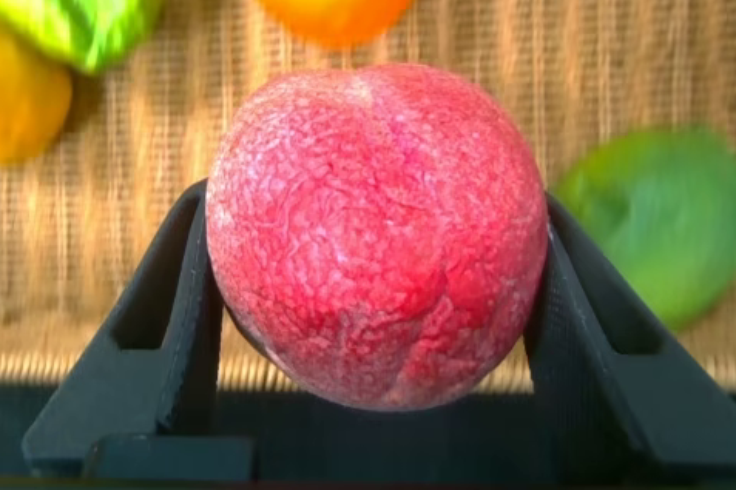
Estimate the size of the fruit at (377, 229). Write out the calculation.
True size ≈ 7.1 cm
Edges: (377, 67), (377, 409)
Size in the image = 409 - 67 = 342 px
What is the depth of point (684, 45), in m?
0.214
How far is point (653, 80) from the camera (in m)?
0.216
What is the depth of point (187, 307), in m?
0.093
